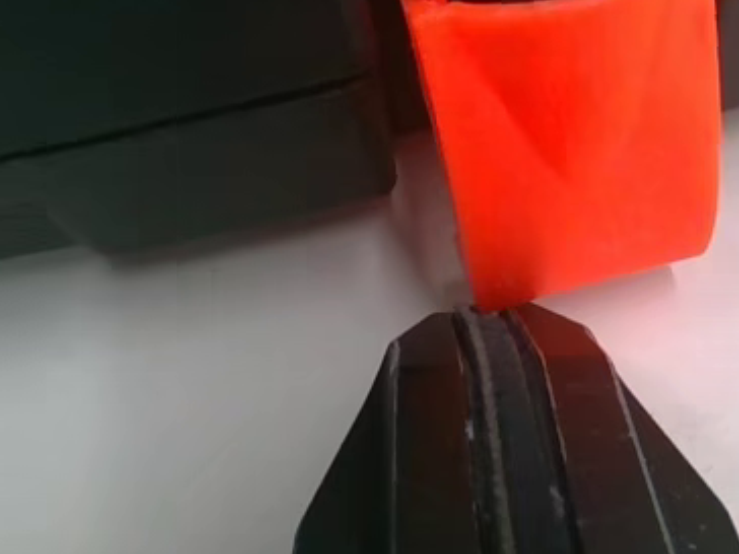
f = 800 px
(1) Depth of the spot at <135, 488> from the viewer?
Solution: 10.0cm
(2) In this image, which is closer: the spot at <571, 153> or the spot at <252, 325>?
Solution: the spot at <571, 153>
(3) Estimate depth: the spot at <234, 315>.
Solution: 10.8cm
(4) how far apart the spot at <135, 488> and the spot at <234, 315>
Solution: 2.4cm
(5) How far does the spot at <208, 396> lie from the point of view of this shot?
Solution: 10.4cm
